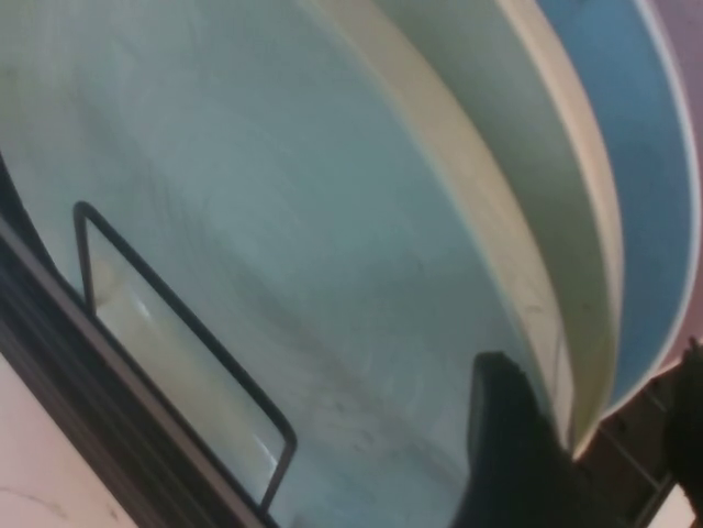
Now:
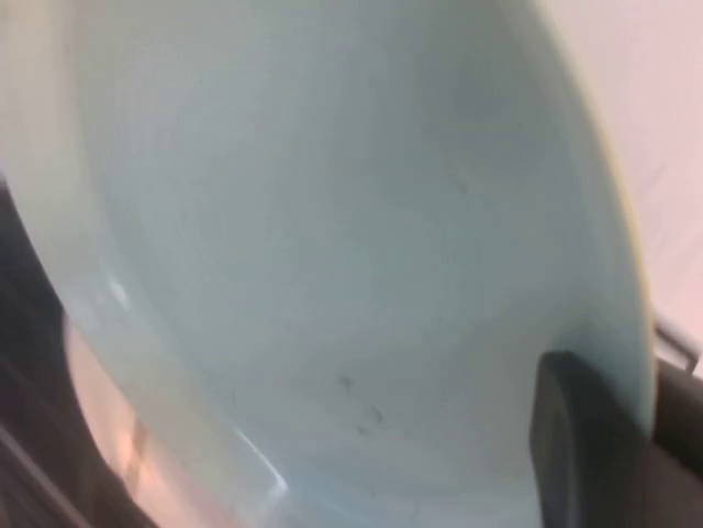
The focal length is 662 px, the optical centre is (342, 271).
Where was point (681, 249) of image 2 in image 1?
out of view
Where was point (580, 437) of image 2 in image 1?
on the gripper
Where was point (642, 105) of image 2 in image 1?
out of view
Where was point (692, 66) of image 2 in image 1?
out of view
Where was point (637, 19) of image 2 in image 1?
out of view
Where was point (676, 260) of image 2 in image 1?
out of view
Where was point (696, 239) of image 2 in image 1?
out of view
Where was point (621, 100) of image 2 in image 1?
out of view
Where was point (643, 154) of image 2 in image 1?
out of view
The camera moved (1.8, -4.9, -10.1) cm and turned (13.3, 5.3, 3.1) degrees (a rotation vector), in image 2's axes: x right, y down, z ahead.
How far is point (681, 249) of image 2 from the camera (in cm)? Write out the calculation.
Same point in image 1: out of view, so can't triangulate
Depth ≈ 49.9 cm
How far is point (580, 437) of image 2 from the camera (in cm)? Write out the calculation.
Same point in image 1: it moves with the camera, so can't triangulate
Depth ≈ 8.6 cm
